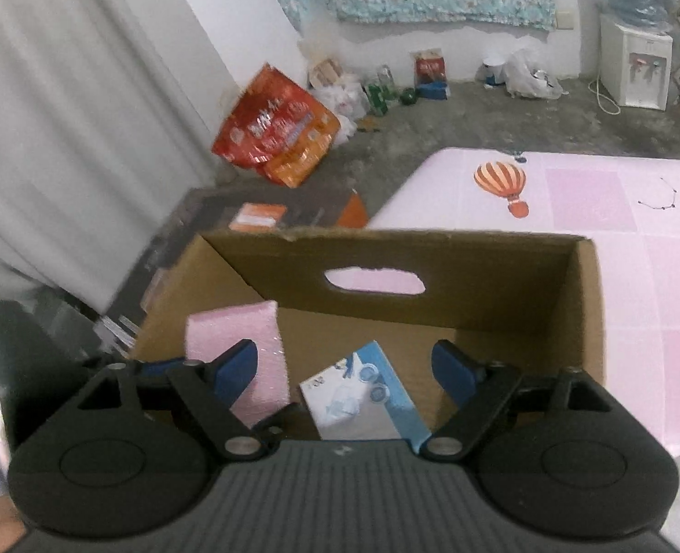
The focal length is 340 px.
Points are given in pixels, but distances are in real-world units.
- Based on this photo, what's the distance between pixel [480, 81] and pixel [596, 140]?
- About 651 millimeters.
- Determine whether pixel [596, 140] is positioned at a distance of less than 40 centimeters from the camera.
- No.
